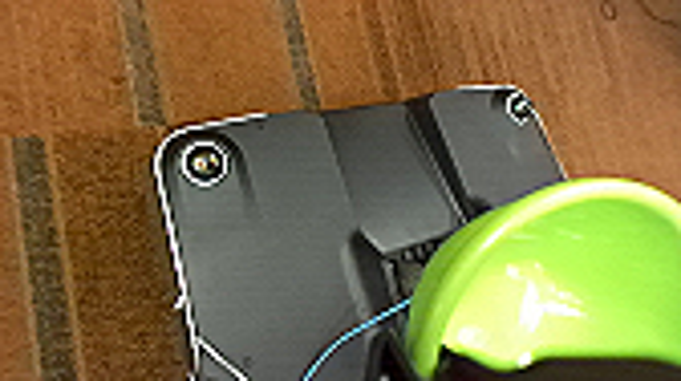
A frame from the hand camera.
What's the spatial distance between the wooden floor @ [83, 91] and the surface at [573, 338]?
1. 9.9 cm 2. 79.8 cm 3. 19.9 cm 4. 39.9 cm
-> 2.
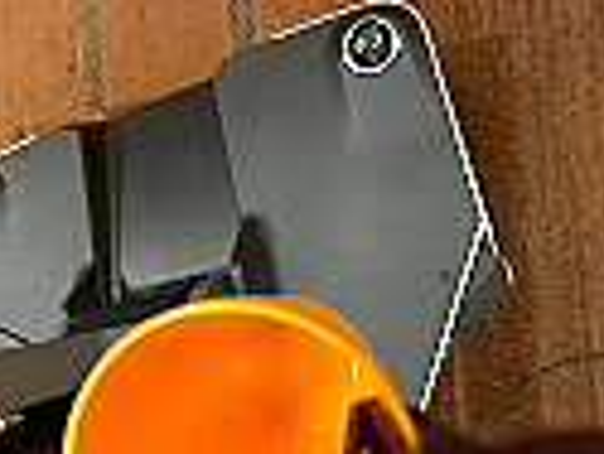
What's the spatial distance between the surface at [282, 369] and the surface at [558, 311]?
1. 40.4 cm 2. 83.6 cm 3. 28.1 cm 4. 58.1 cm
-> 4.
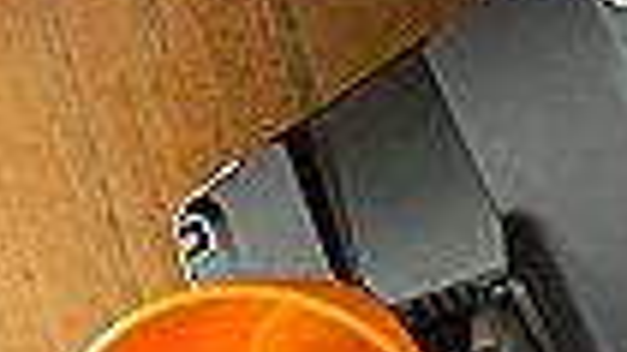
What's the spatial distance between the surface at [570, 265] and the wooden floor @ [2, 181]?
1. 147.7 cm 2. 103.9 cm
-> 1.
